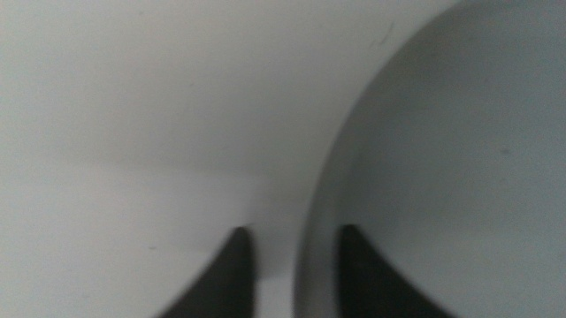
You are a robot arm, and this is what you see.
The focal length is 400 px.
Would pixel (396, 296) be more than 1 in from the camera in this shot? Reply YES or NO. YES
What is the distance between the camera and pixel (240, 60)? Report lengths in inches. 5.2 in
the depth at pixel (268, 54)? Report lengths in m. 0.133 m
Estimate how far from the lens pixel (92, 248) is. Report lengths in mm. 127 mm
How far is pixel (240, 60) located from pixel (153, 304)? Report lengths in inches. 3.3 in
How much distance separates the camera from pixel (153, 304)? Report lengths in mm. 130 mm
